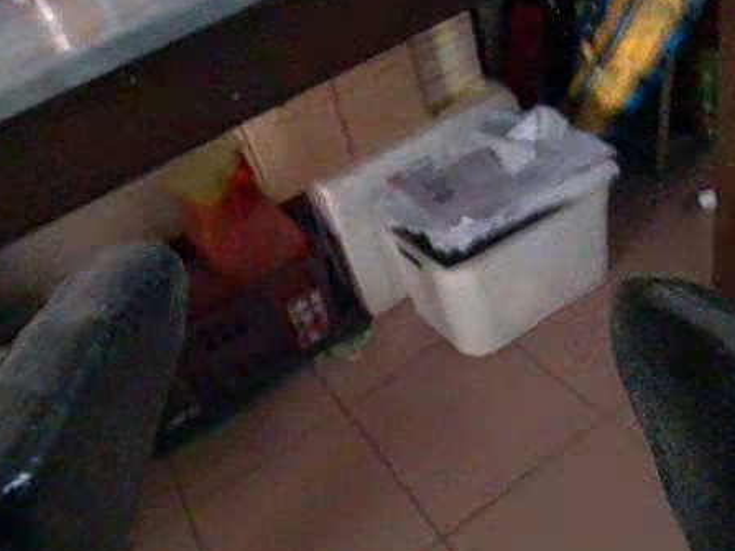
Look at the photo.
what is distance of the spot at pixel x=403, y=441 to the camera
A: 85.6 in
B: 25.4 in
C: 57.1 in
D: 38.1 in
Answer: D
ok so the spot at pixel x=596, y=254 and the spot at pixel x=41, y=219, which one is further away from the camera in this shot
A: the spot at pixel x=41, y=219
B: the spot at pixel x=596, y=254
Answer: B
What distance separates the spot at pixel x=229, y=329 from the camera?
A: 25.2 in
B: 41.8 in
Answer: B
